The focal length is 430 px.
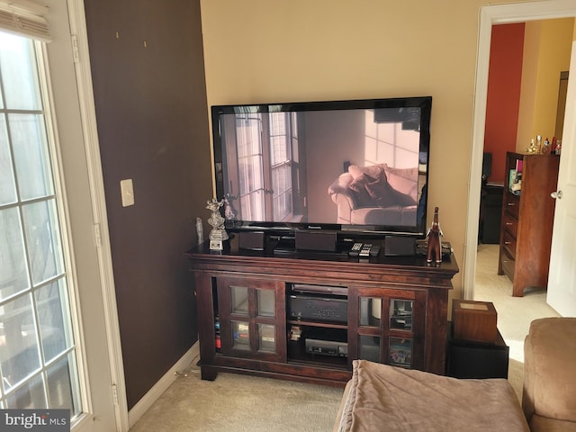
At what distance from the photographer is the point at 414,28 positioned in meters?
2.43

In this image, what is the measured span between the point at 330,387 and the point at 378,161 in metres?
1.31

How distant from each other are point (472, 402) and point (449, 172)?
148 centimetres

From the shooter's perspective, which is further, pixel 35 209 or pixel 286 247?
pixel 286 247

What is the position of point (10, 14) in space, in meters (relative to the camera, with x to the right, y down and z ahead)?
(-0.92, -0.67, 1.42)

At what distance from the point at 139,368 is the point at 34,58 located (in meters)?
1.54

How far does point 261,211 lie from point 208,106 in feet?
2.76

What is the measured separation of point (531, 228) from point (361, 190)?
1956mm

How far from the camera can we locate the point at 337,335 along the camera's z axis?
2.44 meters

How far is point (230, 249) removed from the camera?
2.47m

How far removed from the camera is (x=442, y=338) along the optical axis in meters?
2.15

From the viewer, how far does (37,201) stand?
5.31ft

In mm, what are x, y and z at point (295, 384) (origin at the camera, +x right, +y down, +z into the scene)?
(45, 986, 2492)

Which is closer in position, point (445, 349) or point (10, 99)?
point (10, 99)

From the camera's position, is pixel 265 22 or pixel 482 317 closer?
pixel 482 317

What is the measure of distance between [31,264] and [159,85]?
117 centimetres

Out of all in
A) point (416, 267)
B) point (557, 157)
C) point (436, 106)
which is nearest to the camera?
point (416, 267)

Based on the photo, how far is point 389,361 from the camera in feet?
7.46

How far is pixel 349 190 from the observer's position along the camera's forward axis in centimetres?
242

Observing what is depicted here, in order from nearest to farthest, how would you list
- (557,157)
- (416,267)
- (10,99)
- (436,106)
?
(10,99) → (416,267) → (436,106) → (557,157)

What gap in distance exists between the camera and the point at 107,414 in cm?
202

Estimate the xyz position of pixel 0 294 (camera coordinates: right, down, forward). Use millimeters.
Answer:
(-991, 271, 1470)

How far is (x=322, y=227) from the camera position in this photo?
2500 millimetres
